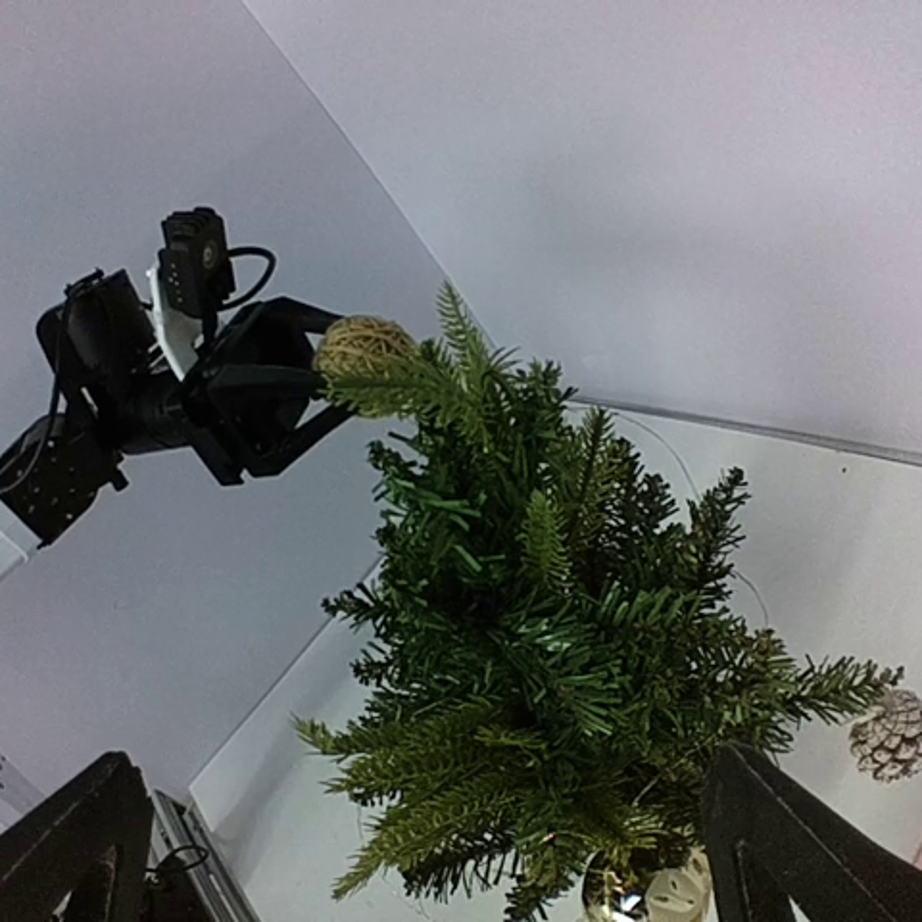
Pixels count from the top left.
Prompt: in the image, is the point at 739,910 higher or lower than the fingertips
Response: Lower.

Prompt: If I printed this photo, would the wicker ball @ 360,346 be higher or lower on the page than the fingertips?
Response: Higher.

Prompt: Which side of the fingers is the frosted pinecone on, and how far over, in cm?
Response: Right by 20.1 centimetres.

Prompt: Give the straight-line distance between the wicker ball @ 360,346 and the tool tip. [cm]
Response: 25.6 centimetres.

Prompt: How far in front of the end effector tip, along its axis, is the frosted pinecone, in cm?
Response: 8.0 centimetres.

